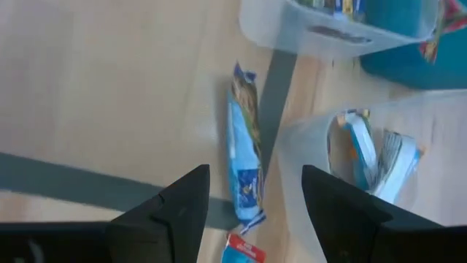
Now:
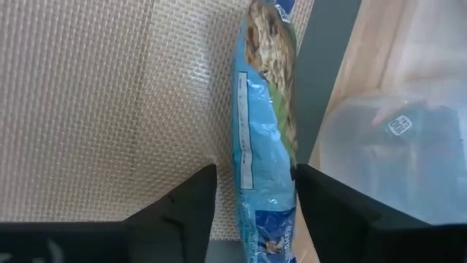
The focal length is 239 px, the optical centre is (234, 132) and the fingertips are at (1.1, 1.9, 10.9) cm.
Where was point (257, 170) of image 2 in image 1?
[237, 148]
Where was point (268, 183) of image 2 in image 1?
[243, 154]
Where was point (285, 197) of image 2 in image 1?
[252, 162]
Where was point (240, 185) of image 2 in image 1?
[229, 156]
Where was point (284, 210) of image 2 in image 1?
[252, 168]
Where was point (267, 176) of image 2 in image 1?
[242, 151]
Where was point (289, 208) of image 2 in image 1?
[254, 168]
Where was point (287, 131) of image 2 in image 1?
[251, 129]
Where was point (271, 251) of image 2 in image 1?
[246, 192]
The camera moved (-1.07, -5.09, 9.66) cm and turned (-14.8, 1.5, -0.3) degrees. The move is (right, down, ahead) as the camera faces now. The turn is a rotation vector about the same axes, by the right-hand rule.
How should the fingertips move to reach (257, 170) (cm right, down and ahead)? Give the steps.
Same point in image 1: (237, 148)
Lens distortion: small
Corrected for the turn = (237, 148) rotated by (14.8, -1.5, 0.3) degrees = (231, 86)
Parallax in y = 86 − 170 = -84 px
Pixels from centre = 86 − 132 = -46 px
Depth = (focal length × move down − pixels from centre × move ahead) ÷ parallax = (239 × (-5.09) − (-46) × 9.66) ÷ (-84) = (-1216.51 − (-444.36)) ÷ (-84) = -772.15 ÷ (-84) = 9.2 cm
Right of the camera = (x − centre x) × depth ÷ focal length = (257 − 234) × 9.2 ÷ 239 = 0.9 cm
Down from the camera = (y − centre y) × depth ÷ focal length = (170 − 132) × 9.2 ÷ 239 = 1.5 cm
Offset = (right, down, depth) − fingertips = (0.9, 1.5, 9.2) − (1.1, 1.9, 10.9) = (-0.2, -0.4, -1.7) cm
Would the fingertips close on that exact spot? yes
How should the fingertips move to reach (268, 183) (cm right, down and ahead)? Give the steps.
Same point in image 1: (243, 154)
Lens distortion: small
Corrected for the turn = (243, 154) rotated by (14.8, -1.5, 0.3) degrees = (237, 92)
Parallax in y = 92 − 183 = -91 px
Pixels from centre = 92 − 132 = -40 px
Depth = (focal length × move down − pixels from centre × move ahead) ÷ parallax = (239 × (-5.09) − (-40) × 9.66) ÷ (-91) = (-1216.51 − (-386.4)) ÷ (-91) = -830.11 ÷ (-91) = 9.1 cm
Right of the camera = (x − centre x) × depth ÷ focal length = (268 − 234) × 9.1 ÷ 239 = 1.3 cm
Down from the camera = (y − centre y) × depth ÷ focal length = (183 − 132) × 9.1 ÷ 239 = 1.9 cm
Offset = (right, down, depth) − fingertips = (1.3, 1.9, 9.1) − (1.1, 1.9, 10.9) = (0.2, 0.0, -1.8) cm
Would the fingertips close on that exact spot? yes
